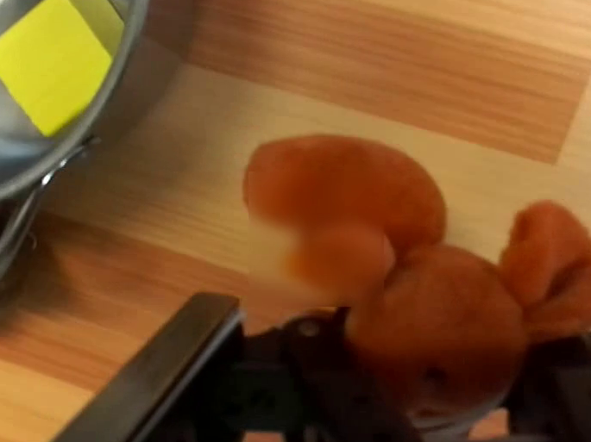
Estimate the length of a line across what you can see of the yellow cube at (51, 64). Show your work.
Real size ≈ 4.0 cm
Edge pixels: (13, 97), (116, 11)
Size in the image = √((116 - 13)² + (97 - 11)²) = 134 px
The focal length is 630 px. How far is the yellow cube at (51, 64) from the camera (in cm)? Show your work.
Distance = focal length · real size / size in the image = 630 · 4.0 / 134 = 18.8 cm
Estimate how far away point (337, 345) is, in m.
0.12
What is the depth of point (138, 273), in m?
0.23
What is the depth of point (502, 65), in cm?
19.0
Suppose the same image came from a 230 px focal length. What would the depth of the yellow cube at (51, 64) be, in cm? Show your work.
Distance = focal length · real size / size in the image = 230 · 4.0 / 134 = 6.9 cm
